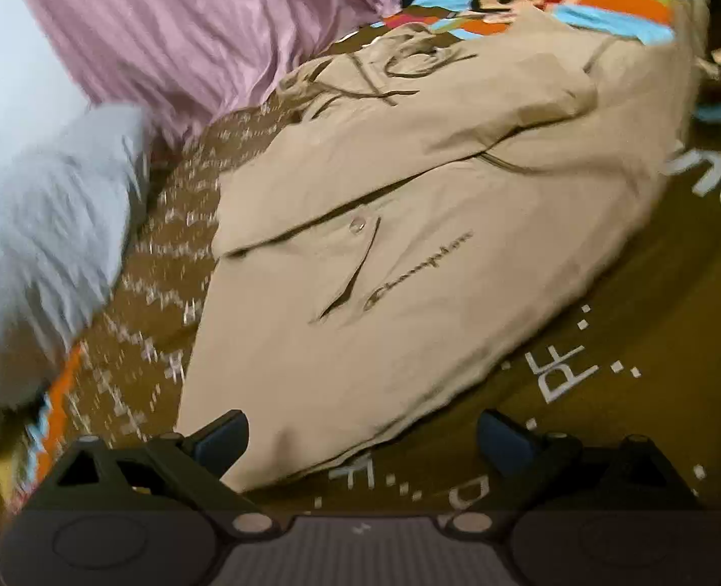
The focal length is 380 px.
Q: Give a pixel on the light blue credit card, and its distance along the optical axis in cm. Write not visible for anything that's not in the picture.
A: not visible
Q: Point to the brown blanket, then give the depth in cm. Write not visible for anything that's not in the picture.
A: (637, 337), 12 centimetres
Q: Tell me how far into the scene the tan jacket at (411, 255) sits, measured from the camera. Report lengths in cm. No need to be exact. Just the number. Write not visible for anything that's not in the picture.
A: 24
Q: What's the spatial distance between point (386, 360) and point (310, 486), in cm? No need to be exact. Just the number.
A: 8
